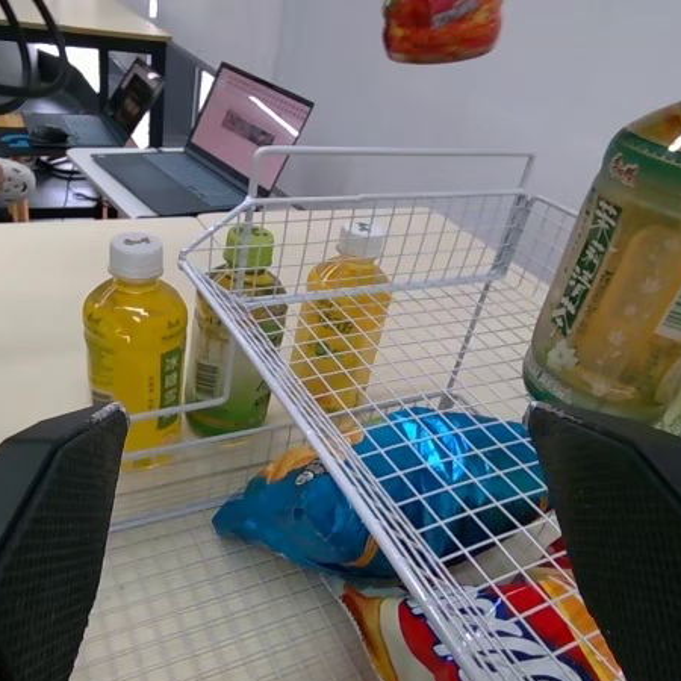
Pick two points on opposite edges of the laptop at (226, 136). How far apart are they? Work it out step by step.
Physical size ≈ 35.9 cm
Edge pixels: (139, 199), (288, 92)
Size in pixels = √((288 − 139)² + (199 − 92)²) = 183 px
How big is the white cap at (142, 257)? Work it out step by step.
Physical size ≈ 3.1 cm
Edge pixels: (109, 257), (162, 257)
Size in pixels = 162 − 109 = 53 px
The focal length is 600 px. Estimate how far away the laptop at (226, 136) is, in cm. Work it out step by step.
Distance = focal length × physical size ÷ size in pixels = 600 × 35.9 ÷ 183 = 117.7 cm
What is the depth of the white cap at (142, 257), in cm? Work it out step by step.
Distance = focal length × physical size ÷ size in pixels = 600 × 3.1 ÷ 53 = 35.1 cm
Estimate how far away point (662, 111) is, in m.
0.211
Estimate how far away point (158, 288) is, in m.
0.369
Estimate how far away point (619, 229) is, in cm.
21.0
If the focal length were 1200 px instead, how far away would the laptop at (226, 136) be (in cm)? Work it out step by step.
Distance = focal length × physical size ÷ size in pixels = 1200 × 35.9 ÷ 183 = 235.4 cm
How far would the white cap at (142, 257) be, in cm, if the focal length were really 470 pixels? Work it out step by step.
Distance = focal length × physical size ÷ size in pixels = 470 × 3.1 ÷ 53 = 27.5 cm
